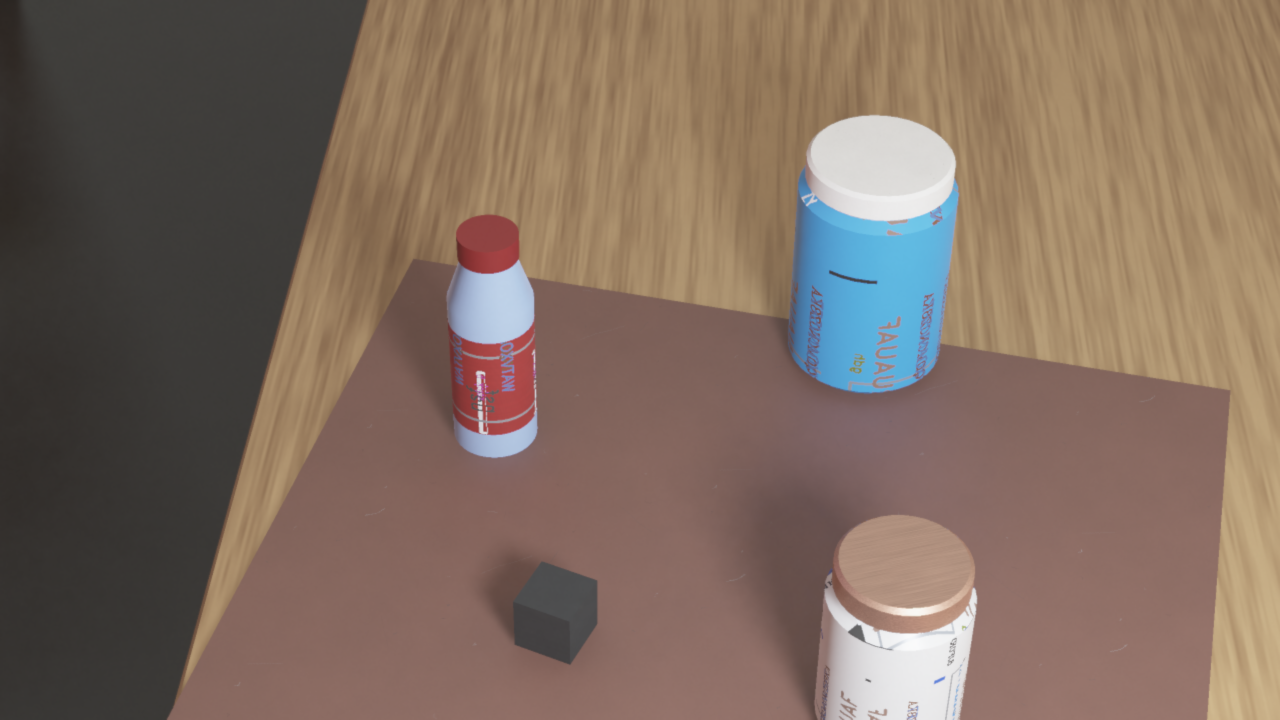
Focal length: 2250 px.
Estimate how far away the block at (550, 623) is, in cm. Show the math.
Physical span ≈ 4.0 cm
Edges: (540, 653), (570, 571)
Apparent span = √((570 − 540)² + (653 − 571)²) = 87 px
Distance from the camera = focal length × physical span / apparent span = 2250 × 4.0 / 87 = 103.4 cm
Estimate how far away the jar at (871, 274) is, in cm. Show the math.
Physical span ≈ 14.2 cm
Edges: (864, 392), (882, 116)
Apparent span = √((882 − 864)² + (392 − 116)²) = 277 px
Distance from the camera = focal length × physical span / apparent span = 2250 × 14.2 / 277 = 115.3 cm
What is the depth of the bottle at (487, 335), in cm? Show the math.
Physical span ≈ 4.2 cm
Edges: (449, 337), (534, 334)
Apparent span = √((534 − 449)² + (337 − 334)²) = 85 px
Distance from the camera = focal length × physical span / apparent span = 2250 × 4.2 / 85 = 111.2 cm
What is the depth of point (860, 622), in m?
0.938
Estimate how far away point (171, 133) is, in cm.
241.9
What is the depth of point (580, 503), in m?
1.110
